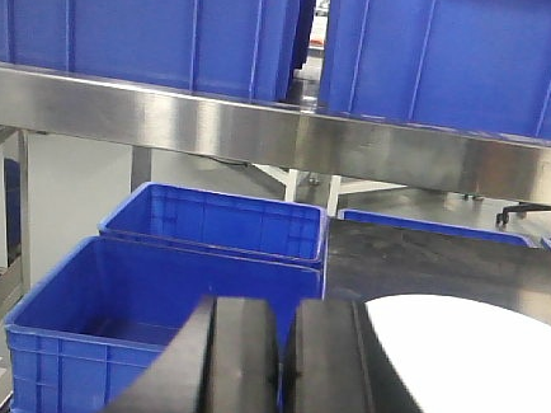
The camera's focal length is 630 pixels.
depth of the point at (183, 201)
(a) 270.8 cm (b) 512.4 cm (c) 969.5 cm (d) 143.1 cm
d
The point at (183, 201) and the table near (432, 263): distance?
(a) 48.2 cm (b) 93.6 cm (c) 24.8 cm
b
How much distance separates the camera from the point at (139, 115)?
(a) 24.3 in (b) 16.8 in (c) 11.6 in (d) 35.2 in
a
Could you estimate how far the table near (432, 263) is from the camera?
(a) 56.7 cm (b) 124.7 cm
a
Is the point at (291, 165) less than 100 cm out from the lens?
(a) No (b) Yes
b
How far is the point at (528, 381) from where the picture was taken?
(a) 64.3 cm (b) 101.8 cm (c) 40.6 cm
c
